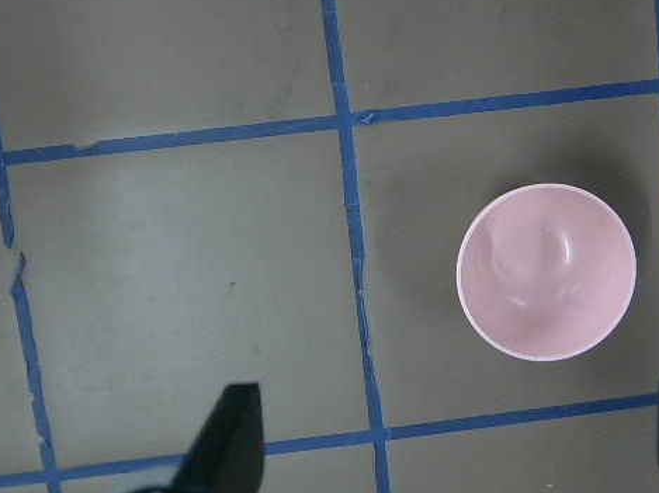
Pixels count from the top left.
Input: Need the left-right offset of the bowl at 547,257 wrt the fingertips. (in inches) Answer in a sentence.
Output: Lining my fingers up with the bowl at 547,257 takes a sideways move of 3.4 inches to the right.
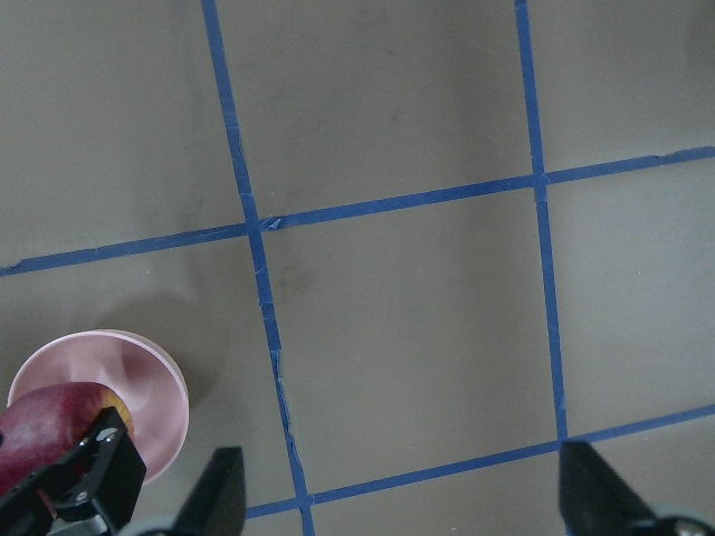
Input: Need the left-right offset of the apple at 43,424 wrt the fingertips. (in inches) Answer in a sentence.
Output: Lining my fingers up with the apple at 43,424 takes a sideways move of 7.3 inches to the left.
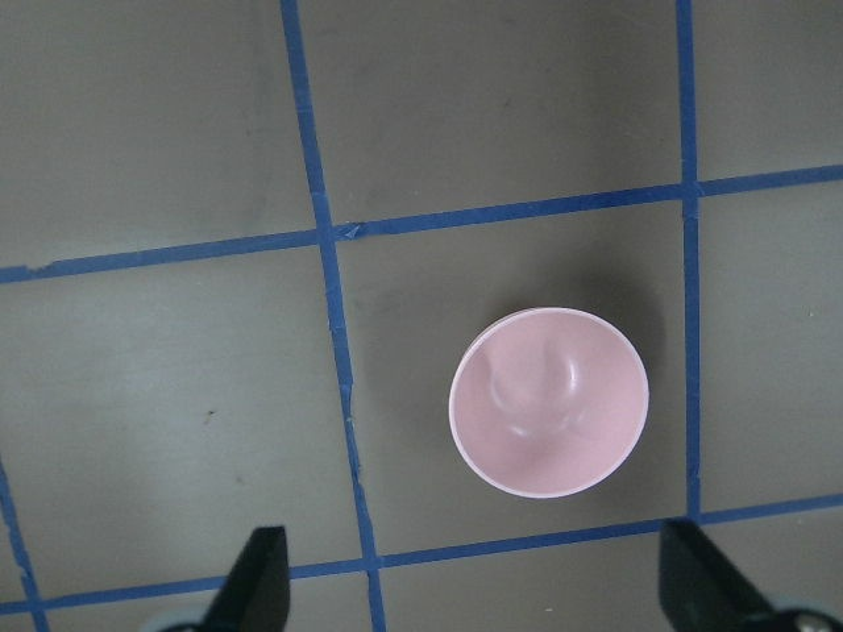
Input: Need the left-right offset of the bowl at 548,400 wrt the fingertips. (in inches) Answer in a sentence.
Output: Lining my fingers up with the bowl at 548,400 takes a sideways move of 2.8 inches to the right.
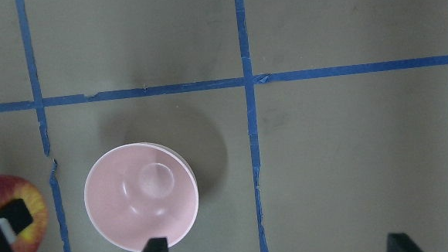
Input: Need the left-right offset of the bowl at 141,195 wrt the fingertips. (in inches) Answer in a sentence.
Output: Lining my fingers up with the bowl at 141,195 takes a sideways move of 5.6 inches to the left.
